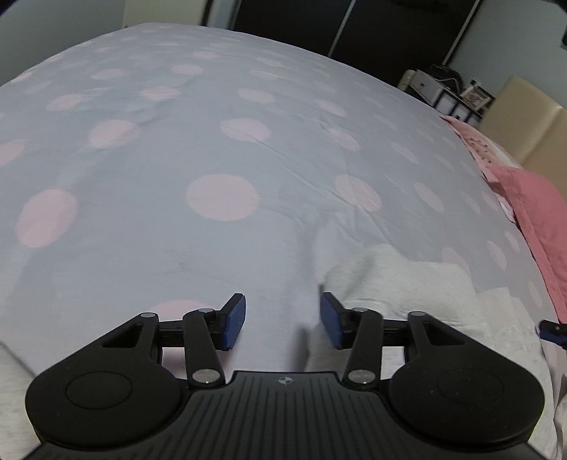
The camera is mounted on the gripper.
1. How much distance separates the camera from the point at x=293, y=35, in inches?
61.3 in
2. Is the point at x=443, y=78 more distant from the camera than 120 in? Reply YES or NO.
NO
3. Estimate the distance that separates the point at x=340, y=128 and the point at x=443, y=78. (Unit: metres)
1.527 m
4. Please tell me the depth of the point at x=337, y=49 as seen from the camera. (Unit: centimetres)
160.2 cm
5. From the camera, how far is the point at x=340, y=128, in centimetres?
44.8 cm
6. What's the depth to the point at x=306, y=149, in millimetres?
352 mm
